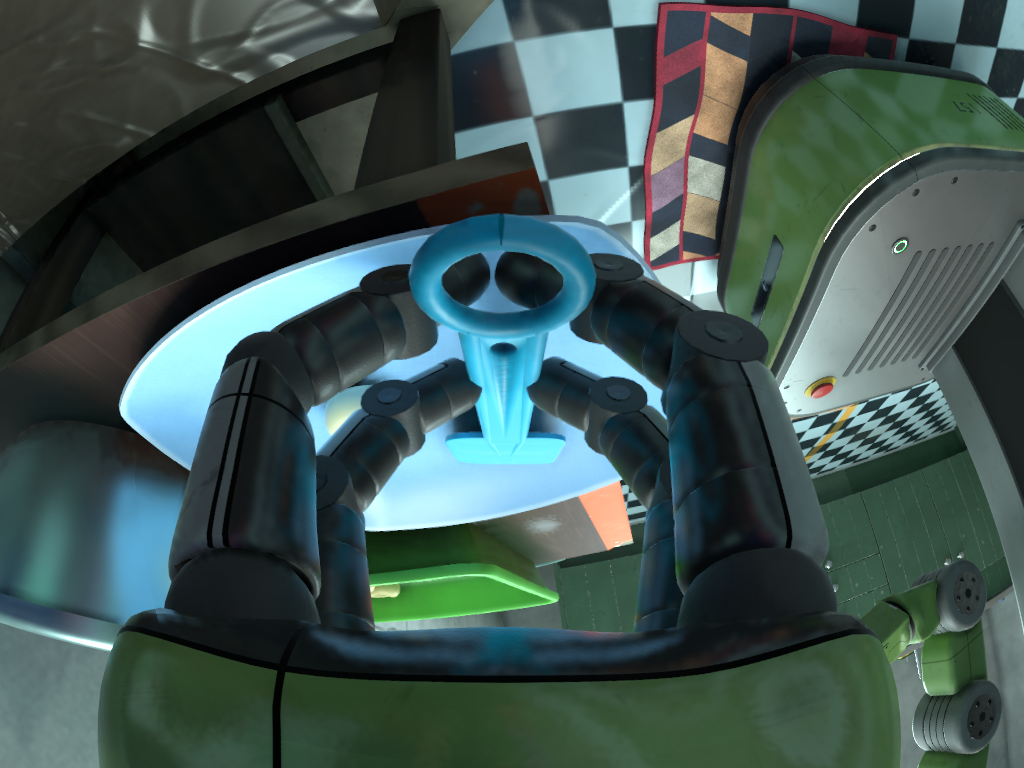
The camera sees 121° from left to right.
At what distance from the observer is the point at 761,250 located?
47.6 cm

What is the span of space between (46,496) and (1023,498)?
2.891 feet

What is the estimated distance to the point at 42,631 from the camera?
11.9 centimetres

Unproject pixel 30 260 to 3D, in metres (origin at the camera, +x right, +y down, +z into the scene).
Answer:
(-0.497, -0.127, 0.312)

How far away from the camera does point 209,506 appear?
0.048 metres

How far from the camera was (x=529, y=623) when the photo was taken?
228.1cm

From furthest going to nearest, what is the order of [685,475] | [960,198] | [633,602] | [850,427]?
[633,602]
[850,427]
[960,198]
[685,475]

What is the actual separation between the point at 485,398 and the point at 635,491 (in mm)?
62

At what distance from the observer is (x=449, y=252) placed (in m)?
0.074

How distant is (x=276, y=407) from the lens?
6.6 cm

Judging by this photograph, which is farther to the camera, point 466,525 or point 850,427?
point 850,427

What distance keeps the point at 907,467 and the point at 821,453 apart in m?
0.719

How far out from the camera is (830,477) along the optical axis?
6.054ft

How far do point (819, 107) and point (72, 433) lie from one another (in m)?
0.628

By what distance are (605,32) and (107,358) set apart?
1.617 feet

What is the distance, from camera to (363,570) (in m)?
0.090

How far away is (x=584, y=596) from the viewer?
5.835 ft

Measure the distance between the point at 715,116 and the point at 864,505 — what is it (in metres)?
1.975

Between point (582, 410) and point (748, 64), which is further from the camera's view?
point (748, 64)

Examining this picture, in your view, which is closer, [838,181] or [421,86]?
[421,86]

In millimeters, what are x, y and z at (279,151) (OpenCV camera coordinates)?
(-199, -199, 350)

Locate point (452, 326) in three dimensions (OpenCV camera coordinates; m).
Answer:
(-0.012, -0.012, 0.100)

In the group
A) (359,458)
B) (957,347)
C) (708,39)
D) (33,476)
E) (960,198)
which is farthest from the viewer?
(957,347)
